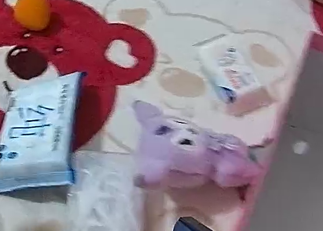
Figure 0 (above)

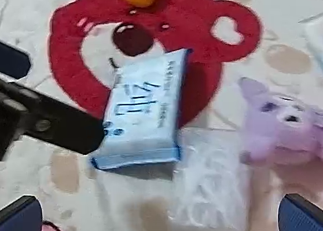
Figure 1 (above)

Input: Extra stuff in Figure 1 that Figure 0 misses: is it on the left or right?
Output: left
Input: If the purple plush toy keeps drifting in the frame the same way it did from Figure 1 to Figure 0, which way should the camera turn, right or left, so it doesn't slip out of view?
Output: left
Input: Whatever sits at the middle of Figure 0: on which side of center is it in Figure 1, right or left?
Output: right
